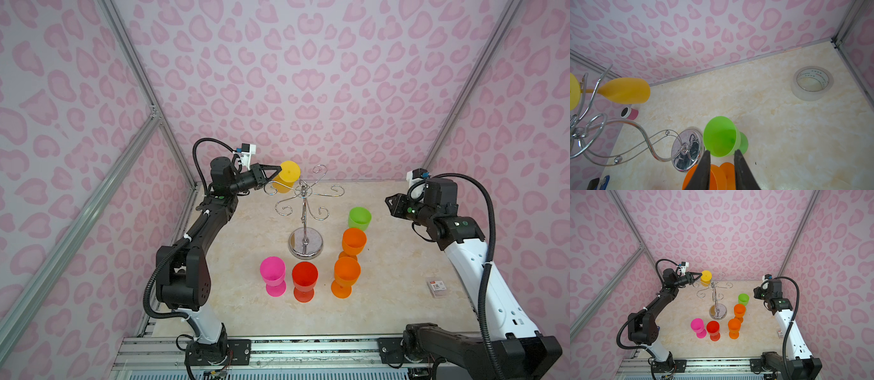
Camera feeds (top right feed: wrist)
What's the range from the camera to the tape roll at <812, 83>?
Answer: Maybe 0.365 m.
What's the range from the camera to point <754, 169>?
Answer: Maybe 0.324 m.
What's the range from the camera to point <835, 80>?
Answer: Maybe 0.343 m.
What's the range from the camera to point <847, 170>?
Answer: Maybe 0.256 m.
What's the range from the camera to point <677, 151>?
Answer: Maybe 0.422 m.
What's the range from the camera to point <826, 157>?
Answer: Maybe 0.279 m.
